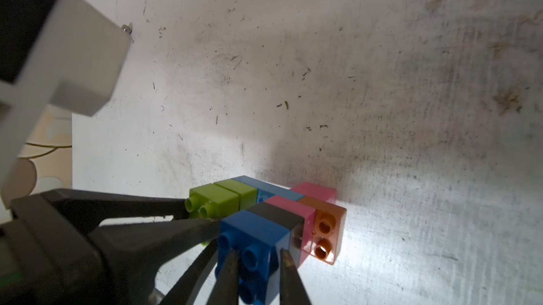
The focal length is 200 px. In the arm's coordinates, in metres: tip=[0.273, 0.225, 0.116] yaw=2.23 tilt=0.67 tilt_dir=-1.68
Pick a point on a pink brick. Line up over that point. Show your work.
Pink brick: pixel (292, 206)
Going straight down, the gripper lands at: (261, 264)
Offset right in the picture ≈ -0.001 m
Offset up in the picture ≈ 0.015 m
Picture right, in the arm's axes = (cos(yaw), sin(yaw)) = (cos(2.23), sin(2.23)) = (-0.612, 0.790)
Picture up, in the arm's axes = (-sin(yaw), cos(yaw)) = (-0.790, -0.612)
Move = offset right × picture right + offset up × picture up = -0.001 × (-0.612, 0.790) + 0.015 × (-0.790, -0.612) = (-0.011, -0.010) m
Goal = tip + move = (0.273, 0.225) + (-0.011, -0.010) = (0.262, 0.215) m
Length of the move = √((-0.011)² + (-0.010)²) = 0.015 m
Lined up to begin with (within 0.02 m)? 0.015 < 0.02, so yes
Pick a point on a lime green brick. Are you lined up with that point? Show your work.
Lime green brick: pixel (210, 202)
Going straight down, the gripper lands at: (261, 264)
Offset right in the picture ≈ -0.056 m
Offset up in the picture ≈ 0.014 m
Picture right, in the arm's axes = (cos(yaw), sin(yaw)) = (cos(2.23), sin(2.23)) = (-0.612, 0.790)
Picture up, in the arm's axes = (-sin(yaw), cos(yaw)) = (-0.790, -0.612)
Move = offset right × picture right + offset up × picture up = -0.056 × (-0.612, 0.790) + 0.014 × (-0.790, -0.612) = (0.023, -0.053) m
Goal = tip + move = (0.273, 0.225) + (0.023, -0.053) = (0.296, 0.172) m
Length of the move = √(0.023² + (-0.053)²) = 0.058 m
Lined up (within 0.02 m)? 0.058 ≥ 0.02, so no
